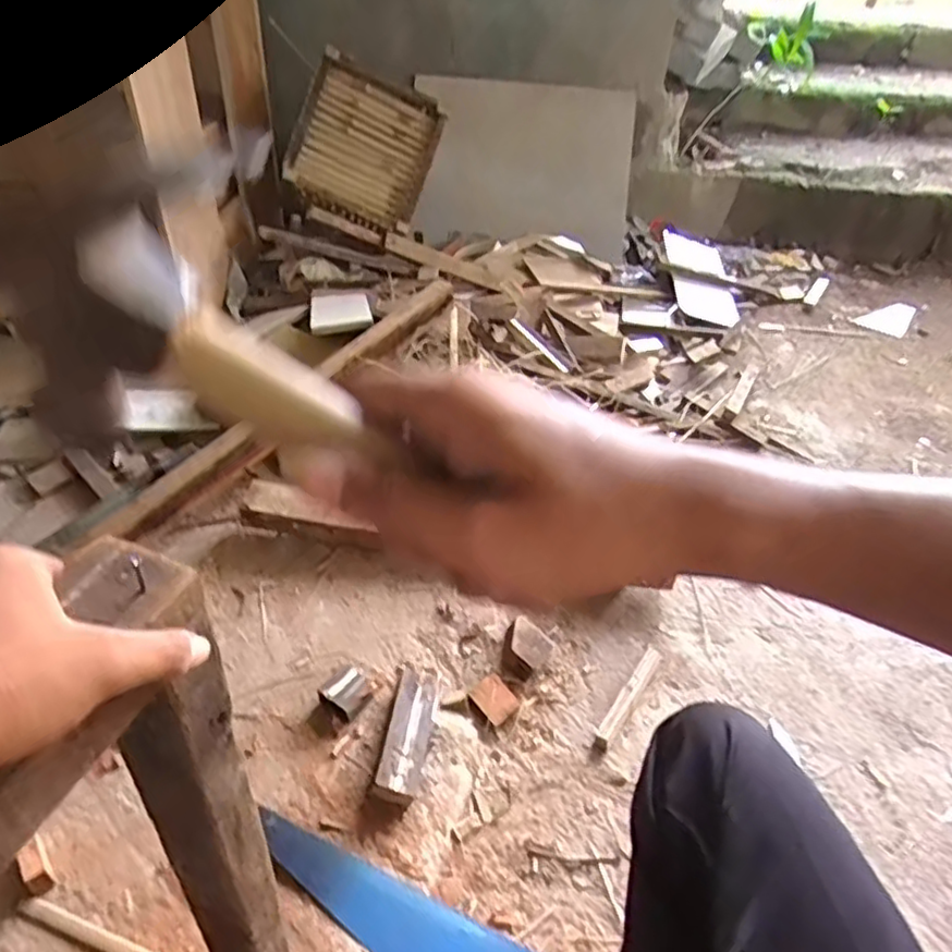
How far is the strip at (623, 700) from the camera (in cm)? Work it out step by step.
Edge pixels: (657, 650), (595, 751)
Real span: about 16.1 cm
Span in pixels = sqrt((657 - 595)^2 + (751 - 650)^2) = 119 px
Focal length: about 700 px
Depth = focal length * real span / span in pixels = 700 * 16.1 / 119 = 94.7 cm
